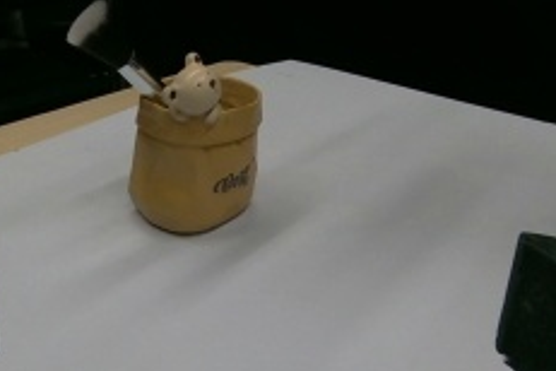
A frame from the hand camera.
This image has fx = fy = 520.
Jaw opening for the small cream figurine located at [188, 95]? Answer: 3 centimeters
